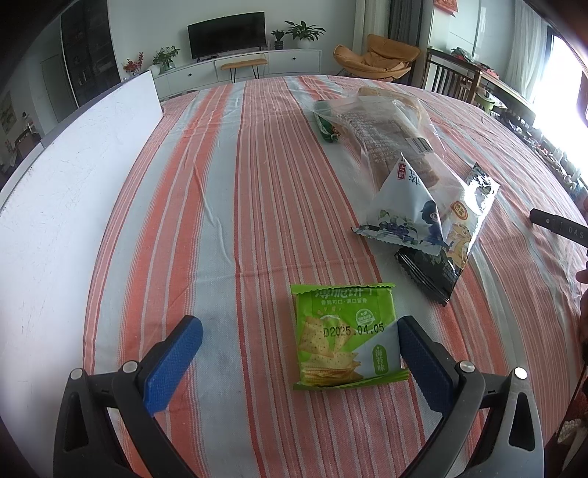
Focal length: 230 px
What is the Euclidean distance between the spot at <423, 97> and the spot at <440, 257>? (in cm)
51.8

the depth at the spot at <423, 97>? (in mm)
394

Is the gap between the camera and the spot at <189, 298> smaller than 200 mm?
Yes

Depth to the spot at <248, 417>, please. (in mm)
85

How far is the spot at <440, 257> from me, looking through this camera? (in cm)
12.2

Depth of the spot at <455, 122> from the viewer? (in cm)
31.4

